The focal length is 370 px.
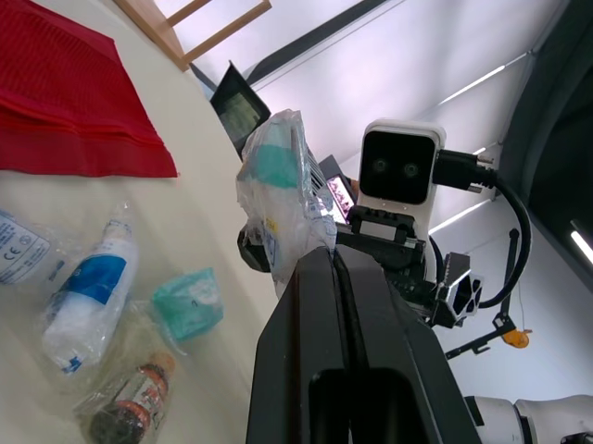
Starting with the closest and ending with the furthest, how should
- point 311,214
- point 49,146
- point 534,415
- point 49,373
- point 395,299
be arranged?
point 395,299, point 311,214, point 49,373, point 49,146, point 534,415

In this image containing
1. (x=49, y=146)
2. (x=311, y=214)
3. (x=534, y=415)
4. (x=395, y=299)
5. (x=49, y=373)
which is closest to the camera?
(x=395, y=299)

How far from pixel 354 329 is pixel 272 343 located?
0.01 meters

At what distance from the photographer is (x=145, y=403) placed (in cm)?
18.3

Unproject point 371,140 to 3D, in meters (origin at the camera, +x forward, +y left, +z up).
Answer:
(0.206, -0.041, 0.048)

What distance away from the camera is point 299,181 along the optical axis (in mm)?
110

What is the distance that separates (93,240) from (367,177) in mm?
178

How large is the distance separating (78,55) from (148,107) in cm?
11.3

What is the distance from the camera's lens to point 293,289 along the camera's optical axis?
7.8 cm

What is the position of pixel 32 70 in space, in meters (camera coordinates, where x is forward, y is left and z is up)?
(0.254, 0.186, 0.109)

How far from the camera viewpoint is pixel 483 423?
13.47 inches

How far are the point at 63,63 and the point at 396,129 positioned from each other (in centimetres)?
27.9

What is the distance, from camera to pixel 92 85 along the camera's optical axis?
1.079 feet

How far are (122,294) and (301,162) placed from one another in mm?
151

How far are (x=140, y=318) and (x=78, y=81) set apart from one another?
218mm

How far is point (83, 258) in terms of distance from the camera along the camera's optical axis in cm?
21.1

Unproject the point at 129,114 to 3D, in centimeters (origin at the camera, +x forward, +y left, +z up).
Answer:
(36.4, 16.9, 11.1)

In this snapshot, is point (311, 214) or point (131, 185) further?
point (131, 185)

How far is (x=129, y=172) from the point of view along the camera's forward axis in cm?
31.8

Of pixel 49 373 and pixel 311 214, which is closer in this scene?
pixel 311 214

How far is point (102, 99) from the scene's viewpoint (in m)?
0.33

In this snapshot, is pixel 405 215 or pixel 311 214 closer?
pixel 311 214

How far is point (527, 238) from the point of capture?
7.61 inches
